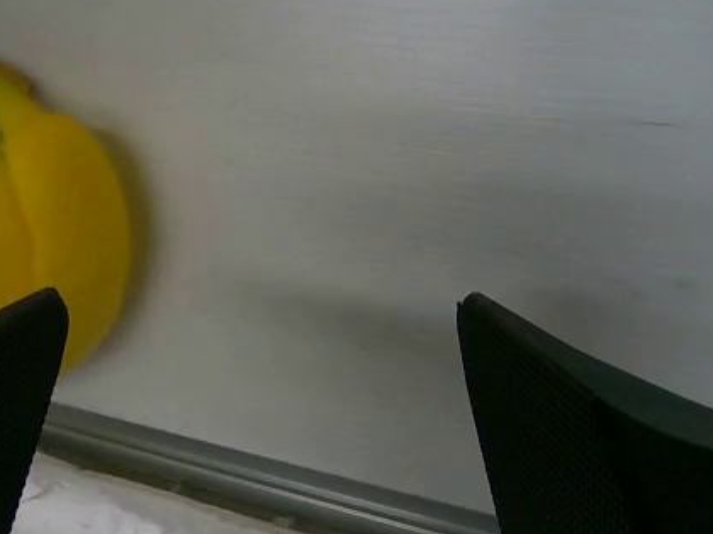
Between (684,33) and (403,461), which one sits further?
(403,461)

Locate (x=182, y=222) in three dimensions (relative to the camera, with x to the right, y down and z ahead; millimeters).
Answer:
(-67, -17, 251)

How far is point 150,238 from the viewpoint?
25.8cm

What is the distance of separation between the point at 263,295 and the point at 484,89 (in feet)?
0.361

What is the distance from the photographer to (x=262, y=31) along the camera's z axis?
0.215 metres

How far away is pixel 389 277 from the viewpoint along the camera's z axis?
0.236 metres

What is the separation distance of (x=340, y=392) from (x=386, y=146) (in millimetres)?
98

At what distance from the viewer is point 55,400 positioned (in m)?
0.307

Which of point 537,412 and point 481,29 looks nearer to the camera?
point 537,412

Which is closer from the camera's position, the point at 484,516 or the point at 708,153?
the point at 708,153

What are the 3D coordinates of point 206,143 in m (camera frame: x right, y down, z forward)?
(-0.055, -0.045, 0.236)

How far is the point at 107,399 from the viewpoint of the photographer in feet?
0.973

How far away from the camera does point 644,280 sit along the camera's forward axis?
21.4cm

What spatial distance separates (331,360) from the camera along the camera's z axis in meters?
0.255

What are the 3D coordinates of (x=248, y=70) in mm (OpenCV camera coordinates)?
(-37, -67, 222)

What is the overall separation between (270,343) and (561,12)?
154mm

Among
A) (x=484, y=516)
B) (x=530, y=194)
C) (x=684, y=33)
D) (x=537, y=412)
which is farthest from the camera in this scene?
(x=484, y=516)

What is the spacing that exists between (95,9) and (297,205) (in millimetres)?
103

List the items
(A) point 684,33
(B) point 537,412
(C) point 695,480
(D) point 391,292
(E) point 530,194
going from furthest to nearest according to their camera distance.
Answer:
(D) point 391,292, (E) point 530,194, (A) point 684,33, (B) point 537,412, (C) point 695,480

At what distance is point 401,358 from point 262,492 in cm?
9.7

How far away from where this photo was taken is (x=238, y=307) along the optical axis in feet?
0.847

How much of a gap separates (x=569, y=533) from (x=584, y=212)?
0.433 ft

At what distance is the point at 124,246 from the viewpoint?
232 mm
